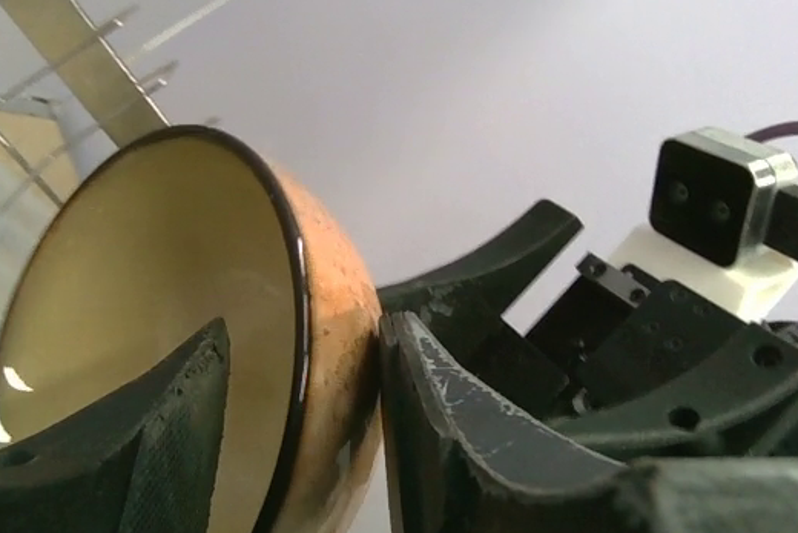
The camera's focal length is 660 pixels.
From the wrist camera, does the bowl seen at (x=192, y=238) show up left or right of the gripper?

left

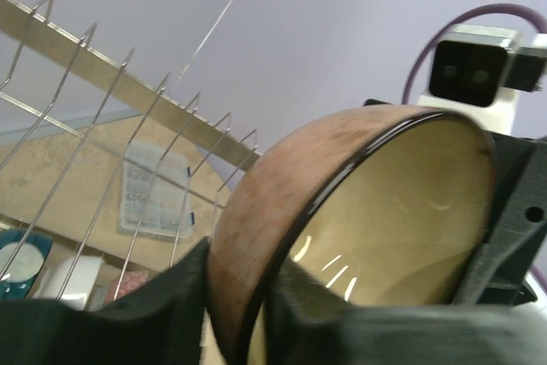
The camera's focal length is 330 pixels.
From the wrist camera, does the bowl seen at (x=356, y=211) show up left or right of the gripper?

right

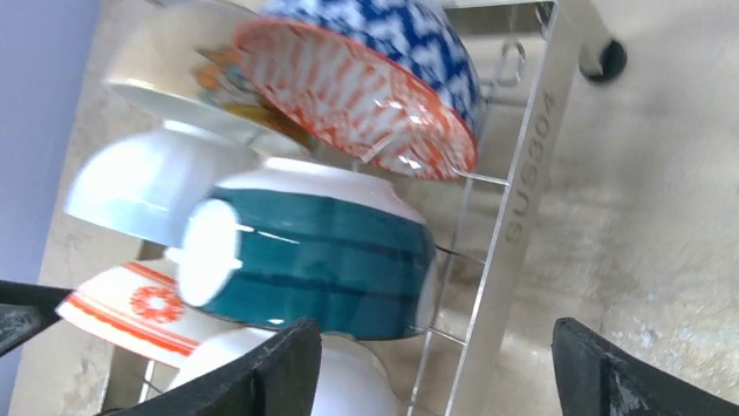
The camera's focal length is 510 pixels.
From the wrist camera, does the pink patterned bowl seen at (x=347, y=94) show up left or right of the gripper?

left

